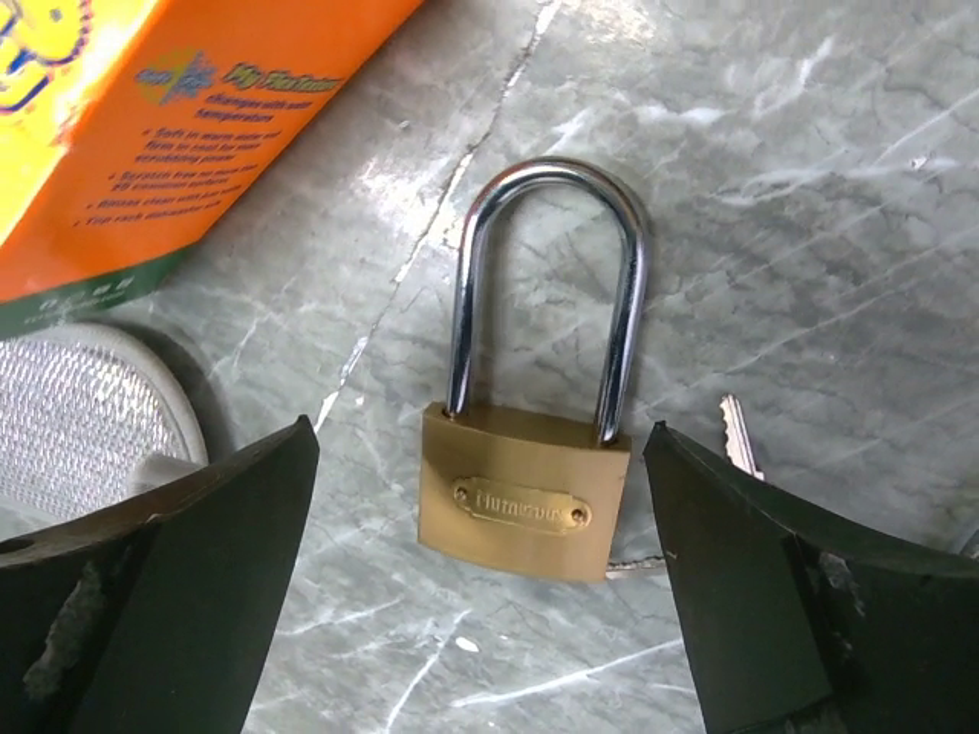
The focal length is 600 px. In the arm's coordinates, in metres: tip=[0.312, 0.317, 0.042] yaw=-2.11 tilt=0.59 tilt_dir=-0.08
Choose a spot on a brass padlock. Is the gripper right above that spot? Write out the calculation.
Brass padlock: pixel (522, 485)
Spot straight below the gripper: (499, 411)
Error right in the picture ≈ 0.009 m
Error up in the picture ≈ -0.018 m
Picture right, in the arm's axes = (cos(yaw), sin(yaw)) = (cos(-2.11), sin(-2.11)) = (-0.513, -0.858)
Picture up, in the arm's axes = (-sin(yaw), cos(yaw)) = (0.858, -0.513)
Move = error right * picture right + error up * picture up = 0.009 * (-0.513, -0.858) + (-0.018) * (0.858, -0.513) = (-0.020, 0.002) m
Goal = tip + move = (0.312, 0.317) + (-0.020, 0.002) = (0.292, 0.319) m
Length of the move = sqrt((-0.020)^2 + 0.002^2) = 0.02010 m
Lined up (within 0.02 m)? 0.02010 >= 0.02, so no
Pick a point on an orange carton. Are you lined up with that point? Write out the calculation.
Orange carton: pixel (147, 107)
Spot straight below the gripper: (499, 411)
Error right in the picture ≈ -0.050 m
Error up in the picture ≈ 0.075 m
Picture right, in the arm's axes = (cos(yaw), sin(yaw)) = (cos(-2.11), sin(-2.11)) = (-0.513, -0.858)
Picture up, in the arm's axes = (-sin(yaw), cos(yaw)) = (0.858, -0.513)
Move = error right * picture right + error up * picture up = -0.050 * (-0.513, -0.858) + 0.075 * (0.858, -0.513) = (0.090, 0.004) m
Goal = tip + move = (0.312, 0.317) + (0.090, 0.004) = (0.402, 0.321) m
Length of the move = sqrt(0.090^2 + 0.004^2) = 0.090 m
Lined up (within 0.02 m)? 0.090 >= 0.02, so no
